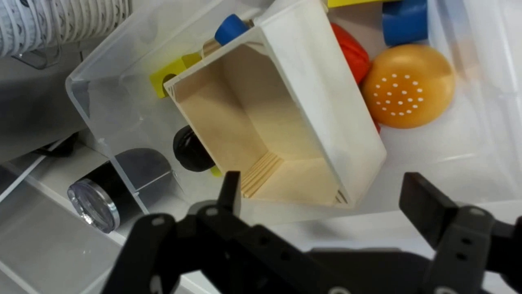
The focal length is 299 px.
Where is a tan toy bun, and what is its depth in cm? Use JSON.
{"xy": [408, 85], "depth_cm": 23.2}
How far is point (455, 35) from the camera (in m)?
0.23
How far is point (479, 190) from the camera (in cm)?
26.5
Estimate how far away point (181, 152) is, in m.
0.34
